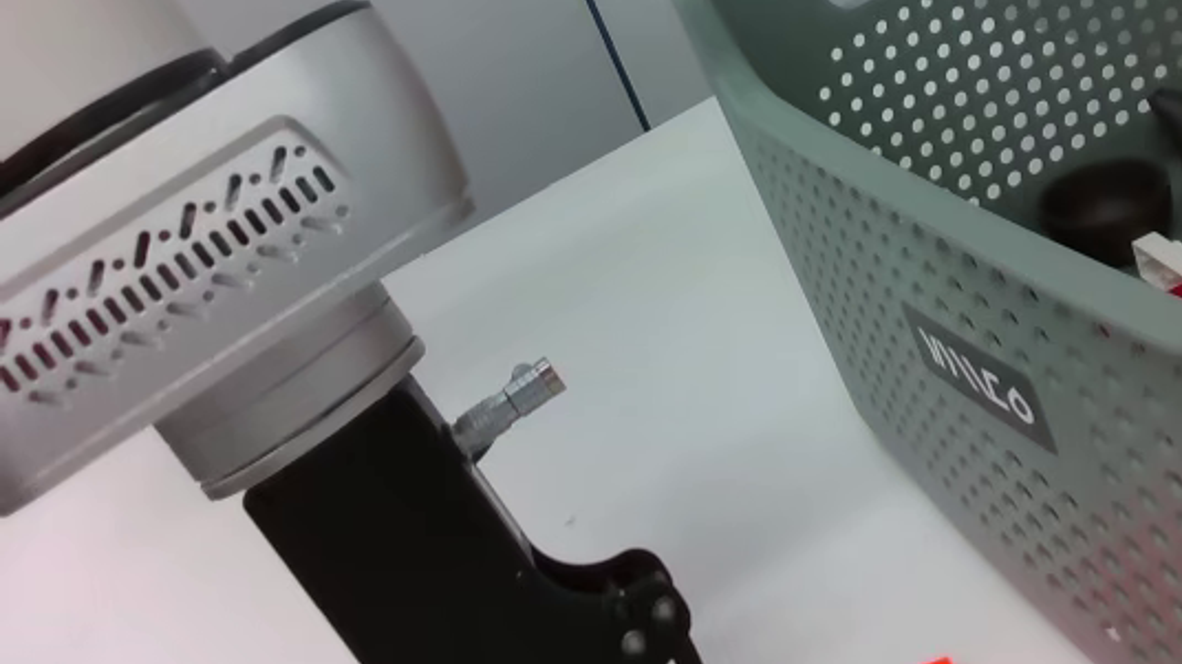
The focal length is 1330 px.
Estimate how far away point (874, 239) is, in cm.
32.9
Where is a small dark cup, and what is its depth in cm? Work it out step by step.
Location: (1103, 210)
Opposite edges: (1039, 212), (1172, 212)
Size in pixels = 1172 − 1039 = 133 px
Physical size ≈ 4.8 cm
Depth = focal length × physical size / size in pixels = 1330 × 4.8 / 133 = 48.0 cm
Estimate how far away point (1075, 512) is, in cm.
30.3
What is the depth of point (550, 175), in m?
0.907
